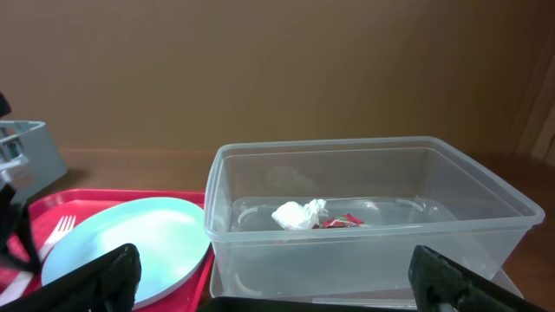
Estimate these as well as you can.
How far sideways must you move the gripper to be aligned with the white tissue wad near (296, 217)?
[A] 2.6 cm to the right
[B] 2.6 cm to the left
[A]

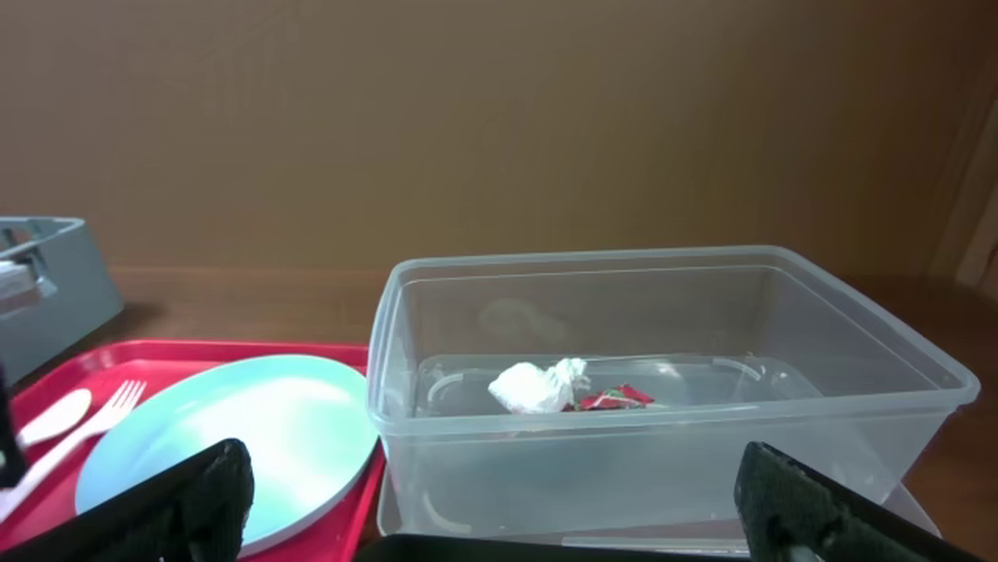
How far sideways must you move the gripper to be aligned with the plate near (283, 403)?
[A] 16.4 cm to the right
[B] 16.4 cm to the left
[B]

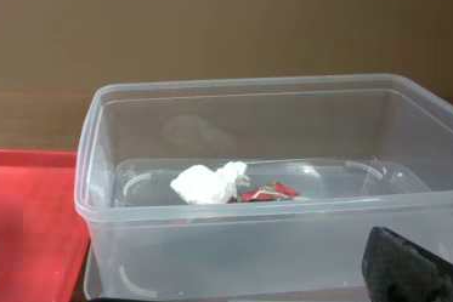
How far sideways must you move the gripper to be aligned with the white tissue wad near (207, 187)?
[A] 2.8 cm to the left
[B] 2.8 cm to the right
[B]

